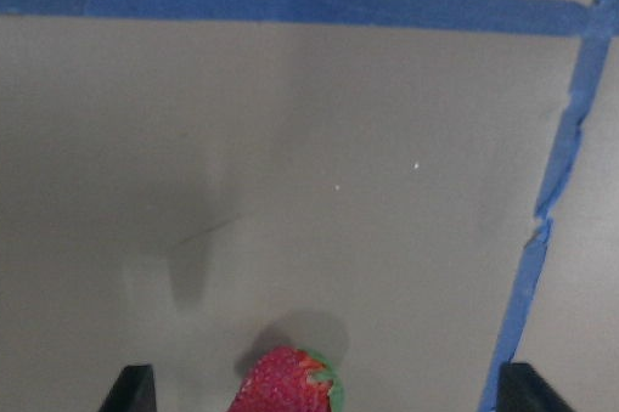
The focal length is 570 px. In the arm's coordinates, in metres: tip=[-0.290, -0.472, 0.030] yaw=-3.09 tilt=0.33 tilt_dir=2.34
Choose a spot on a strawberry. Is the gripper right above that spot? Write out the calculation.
Strawberry: pixel (285, 396)
Where the gripper would land: (299, 318)
Gap right in the picture ≈ -0.010 m
Gap up in the picture ≈ -0.012 m
Picture right, in the arm's axes = (cos(yaw), sin(yaw)) = (cos(-3.09), sin(-3.09)) = (-0.999, -0.052)
Picture up, in the arm's axes = (-sin(yaw), cos(yaw)) = (0.052, -0.999)
Move = gap right × picture right + gap up × picture up = -0.010 × (-0.999, -0.052) + (-0.012) × (0.052, -0.999) = (0.009, 0.013) m
Target = tip + move = (-0.290, -0.472) + (0.009, 0.013) = (-0.281, -0.459) m
Length of the move = √(0.009² + 0.013²) = 0.016 m
Lined up (within 0.02 m)? 0.016 < 0.02, so yes
